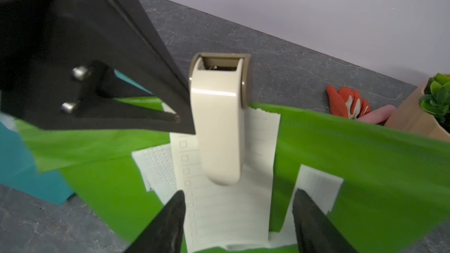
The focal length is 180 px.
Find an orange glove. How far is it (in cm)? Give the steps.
Location: (348, 105)
Edges: (329, 101), (369, 104)
Size in pixels = sqrt((369 - 329)**2 + (104 - 101)**2) = 40 px
Real size ~ 7.9 cm
Depth = focal length * real size / size in pixels = 180 * 7.9 / 40 = 35.5 cm
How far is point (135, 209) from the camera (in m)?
0.139
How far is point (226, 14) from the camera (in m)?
0.521
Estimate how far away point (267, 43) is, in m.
0.491
